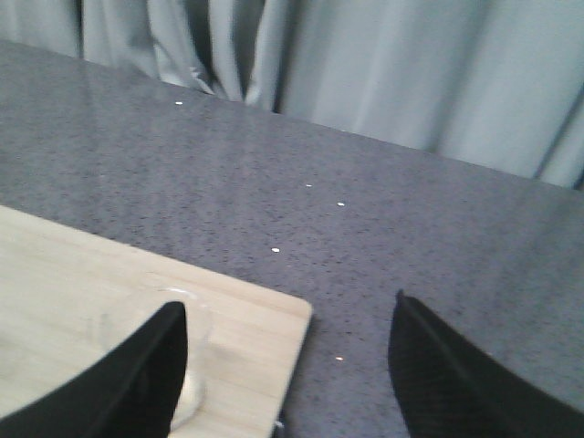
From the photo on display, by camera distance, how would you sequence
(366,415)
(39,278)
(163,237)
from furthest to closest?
(163,237)
(39,278)
(366,415)

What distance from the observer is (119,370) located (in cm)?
8.0

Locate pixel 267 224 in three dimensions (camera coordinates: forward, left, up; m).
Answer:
(0.408, 0.025, -0.014)

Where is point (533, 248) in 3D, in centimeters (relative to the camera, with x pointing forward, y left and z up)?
(43.9, -23.2, -3.9)

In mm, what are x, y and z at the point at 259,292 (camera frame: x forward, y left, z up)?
(316, 25, -59)

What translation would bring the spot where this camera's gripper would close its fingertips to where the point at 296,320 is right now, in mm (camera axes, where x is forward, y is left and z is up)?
(184, 0, -43)

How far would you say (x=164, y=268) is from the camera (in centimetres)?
32.1

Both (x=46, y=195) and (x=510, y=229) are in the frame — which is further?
(x=510, y=229)

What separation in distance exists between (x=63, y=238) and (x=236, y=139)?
0.241m

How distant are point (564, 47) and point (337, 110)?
0.259m

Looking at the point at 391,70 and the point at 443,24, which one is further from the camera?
the point at 391,70

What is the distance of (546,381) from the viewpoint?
1.036 ft

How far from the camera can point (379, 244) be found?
1.344 feet

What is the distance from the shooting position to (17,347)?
0.846ft

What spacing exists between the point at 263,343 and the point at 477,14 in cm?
41.8

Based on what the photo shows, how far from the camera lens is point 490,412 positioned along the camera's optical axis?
0.067 m

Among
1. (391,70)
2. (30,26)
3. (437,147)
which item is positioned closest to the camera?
(391,70)

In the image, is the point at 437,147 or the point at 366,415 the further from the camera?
the point at 437,147

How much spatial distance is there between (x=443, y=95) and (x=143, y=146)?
35.1 centimetres

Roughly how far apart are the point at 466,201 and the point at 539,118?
0.134m

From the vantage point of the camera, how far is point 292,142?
1.762 ft

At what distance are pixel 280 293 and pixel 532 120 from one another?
384 millimetres

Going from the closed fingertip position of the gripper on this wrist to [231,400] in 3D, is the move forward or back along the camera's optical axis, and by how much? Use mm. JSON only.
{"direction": "forward", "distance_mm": 133}

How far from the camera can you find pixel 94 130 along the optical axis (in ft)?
1.602

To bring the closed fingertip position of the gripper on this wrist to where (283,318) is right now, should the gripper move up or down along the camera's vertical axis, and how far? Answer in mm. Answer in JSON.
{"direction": "down", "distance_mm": 42}

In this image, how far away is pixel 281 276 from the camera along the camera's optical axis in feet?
1.174

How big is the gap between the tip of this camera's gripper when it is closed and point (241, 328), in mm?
182
